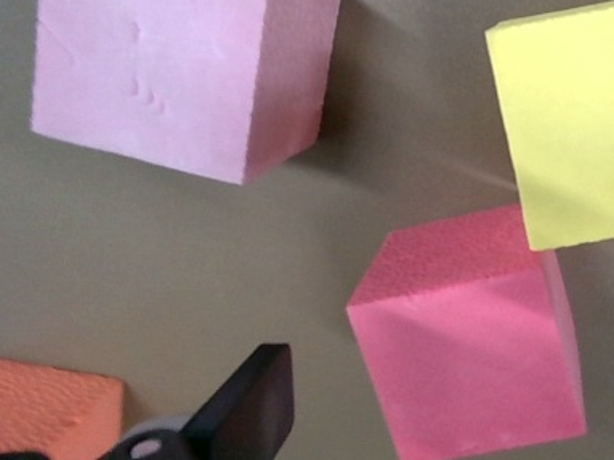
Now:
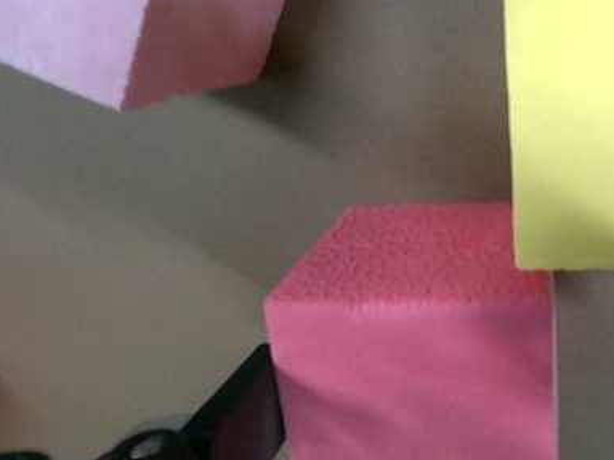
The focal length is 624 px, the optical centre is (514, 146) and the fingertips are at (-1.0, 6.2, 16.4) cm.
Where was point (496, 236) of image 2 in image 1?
[502, 231]
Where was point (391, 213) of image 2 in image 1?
[423, 231]
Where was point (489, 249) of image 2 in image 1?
[498, 241]
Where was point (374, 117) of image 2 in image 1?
[408, 157]
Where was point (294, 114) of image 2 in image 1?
[347, 163]
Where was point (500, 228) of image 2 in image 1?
[505, 225]
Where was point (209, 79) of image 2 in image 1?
[289, 150]
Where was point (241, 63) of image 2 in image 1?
[306, 134]
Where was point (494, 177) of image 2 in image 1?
[506, 186]
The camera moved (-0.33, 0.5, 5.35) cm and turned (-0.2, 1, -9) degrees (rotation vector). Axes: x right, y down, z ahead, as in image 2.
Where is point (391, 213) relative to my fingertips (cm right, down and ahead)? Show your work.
In image 1: (423, 231)
Lens distortion: small
Without the rotation = (423, 231) rotated by (0.2, -1, 9) degrees = (400, 213)
Parallax in x = 400 - 391 = 9 px, too small to triangulate
Depth by eye ≈ 18.1 cm
Right of the camera = (x - centre x) · depth / focal length = (391 - 514) · 18.1 / 624 = -3.6 cm
Down from the camera = (y - centre y) · depth / focal length = (213 - 146) · 18.1 / 624 = 1.9 cm
From the fingertips = (right, down, depth) - fingertips = (-3.6, 1.9, 18.1) - (-1.0, 6.2, 16.4) = (-2.6, -4.3, 1.7) cm
Between the fingers? no
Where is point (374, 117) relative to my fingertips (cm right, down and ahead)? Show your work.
In image 1: (408, 157)
Lens distortion: small
Without the rotation = (408, 157) rotated by (0.2, -1, 9) degrees = (397, 137)
Parallax in x = 397 - 374 = 23 px
Pixels from centre = 397 - 514 = -117 px
Depth = (focal length · move right - pixels from centre · move ahead) / parallax = (624 · (-0.33) - (-117) · 5.35) / 23 = (-205.92 - (-625.95)) / 23 = 420.03 / 23 = 18.3 cm
Right of the camera = (x - centre x) · depth / focal length = (374 - 514) · 18.3 / 624 = -4.1 cm
Down from the camera = (y - centre y) · depth / focal length = (117 - 146) · 18.3 / 624 = -0.9 cm
From the fingertips = (right, down, depth) - fingertips = (-4.1, -0.9, 18.3) - (-1.0, 6.2, 16.4) = (-3.1, -7.1, 1.9) cm
Between the fingers? no
